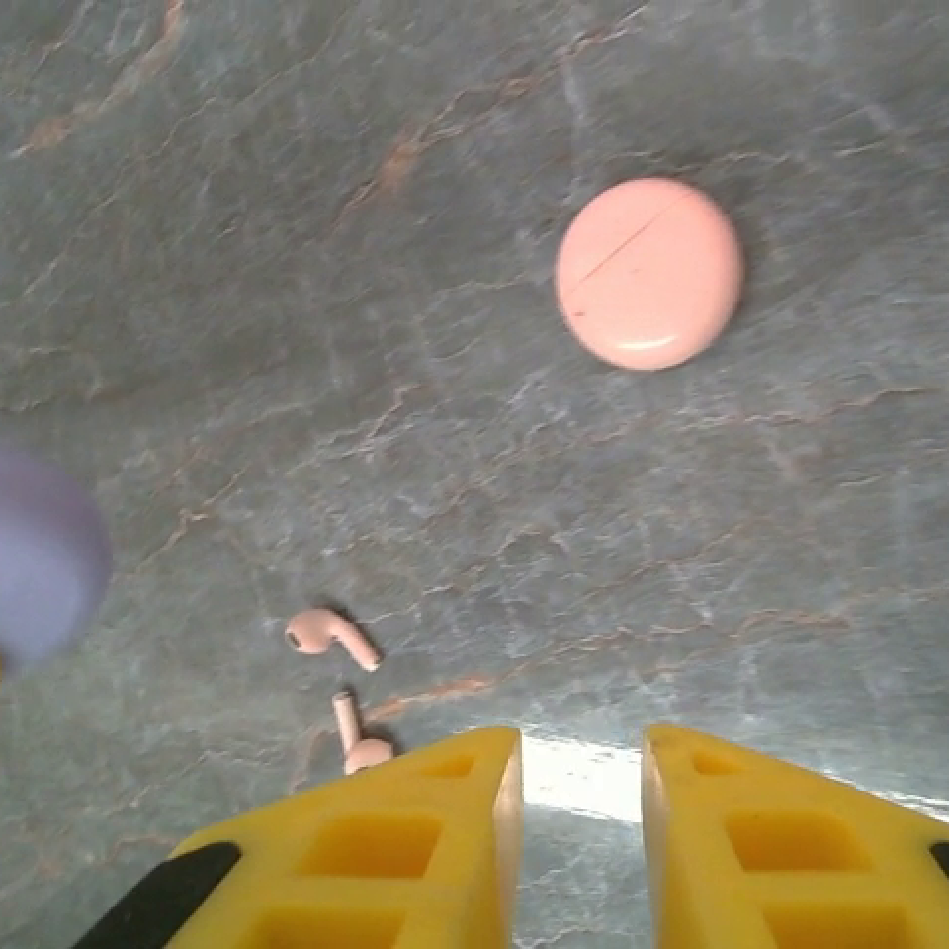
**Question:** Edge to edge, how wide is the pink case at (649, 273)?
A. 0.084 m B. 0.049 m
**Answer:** B

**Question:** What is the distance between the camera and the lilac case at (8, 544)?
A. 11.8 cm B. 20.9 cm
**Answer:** A

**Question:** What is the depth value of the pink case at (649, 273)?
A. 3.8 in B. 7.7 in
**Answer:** B

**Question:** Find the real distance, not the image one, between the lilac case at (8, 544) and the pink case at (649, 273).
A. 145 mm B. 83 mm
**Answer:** A

